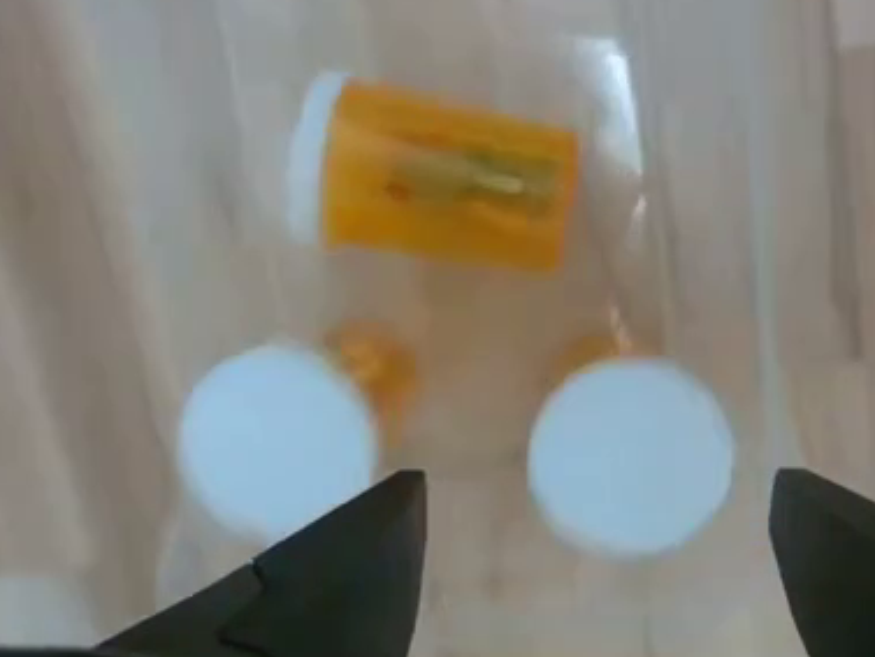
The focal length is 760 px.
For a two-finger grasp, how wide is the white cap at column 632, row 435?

Roughly 4 centimeters

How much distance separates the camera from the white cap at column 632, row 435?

Roughly 17 centimeters

